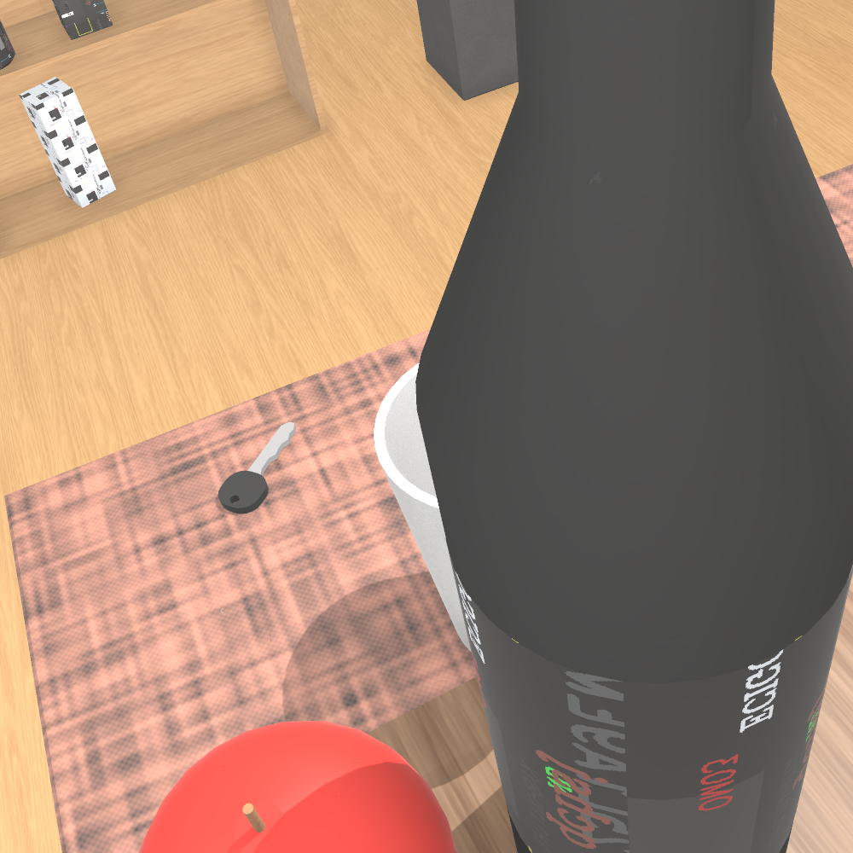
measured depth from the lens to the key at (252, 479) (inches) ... 16.6
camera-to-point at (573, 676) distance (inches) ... 7.2
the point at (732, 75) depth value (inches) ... 4.9
